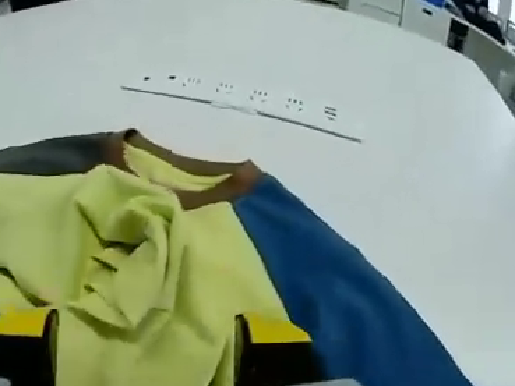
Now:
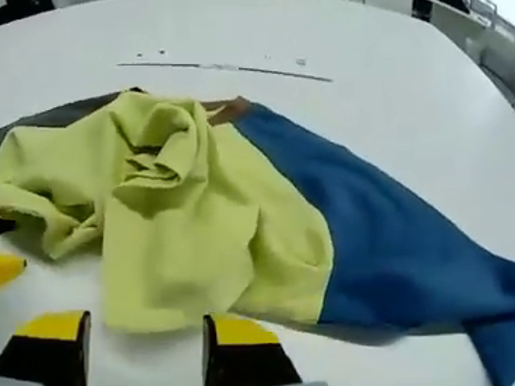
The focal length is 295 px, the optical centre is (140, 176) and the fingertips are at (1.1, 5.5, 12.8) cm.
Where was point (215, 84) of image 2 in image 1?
[225, 134]
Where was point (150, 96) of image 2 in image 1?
[130, 177]
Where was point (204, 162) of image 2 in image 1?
[172, 287]
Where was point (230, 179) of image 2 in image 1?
[200, 310]
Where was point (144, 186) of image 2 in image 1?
[94, 315]
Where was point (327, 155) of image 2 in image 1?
[334, 260]
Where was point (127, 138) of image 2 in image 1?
[95, 230]
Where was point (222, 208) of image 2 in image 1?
[184, 346]
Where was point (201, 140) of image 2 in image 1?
[172, 261]
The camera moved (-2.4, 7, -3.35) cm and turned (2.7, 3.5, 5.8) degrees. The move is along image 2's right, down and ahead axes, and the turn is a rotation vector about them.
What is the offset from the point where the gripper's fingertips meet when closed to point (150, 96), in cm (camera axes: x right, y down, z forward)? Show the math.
In image 1: (130, 177)
Lens distortion: small
Without the rotation = (130, 177) rotated by (-2.7, -3.5, -5.8) degrees = (113, 193)
Parallax in y = 193 - 96 = 97 px
Pixels from centre = 193 - 176 = 17 px
Depth = (focal length * move down - pixels from centre * move ahead) / parallax = (295 * 7 - 17 * (-3.35)) / 97 = (2065 - (-56.95)) / 97 = 2121.95 / 97 = 21.9 cm
Right of the camera: about 0.7 cm
Down from the camera: about -6.1 cm
Offset = (right, down, depth) - fingertips = (0.7, -6.1, 21.9) - (1.1, 5.5, 12.8) = (-0.4, -11.6, 9.1) cm
Between the fingers? no
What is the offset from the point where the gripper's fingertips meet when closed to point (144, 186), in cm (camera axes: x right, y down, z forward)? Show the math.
In image 1: (94, 315)
Lens distortion: noticeable, but triangulation still works here
Without the rotation = (94, 315) rotated by (-2.7, -3.5, -5.8) degrees = (90, 339)
Parallax in y = 339 - 186 = 153 px
Pixels from centre = 339 - 176 = 163 px
Depth = (focal length * move down - pixels from centre * move ahead) / parallax = (295 * 7 - 163 * (-3.35)) / 153 = (2065 - (-546.05)) / 153 = 2611.05 / 153 = 17.1 cm
Right of the camera = (x - centre x) * depth / focal length = (144 - 140) * 17.1 / 295 = 0.2 cm
Down from the camera = (y - centre y) * depth / focal length = (186 - 176) * 17.1 / 295 = 0.6 cm
Offset = (right, down, depth) - fingertips = (0.2, 0.6, 17.1) - (1.1, 5.5, 12.8) = (-0.9, -4.9, 4.3) cm
Between the fingers? no
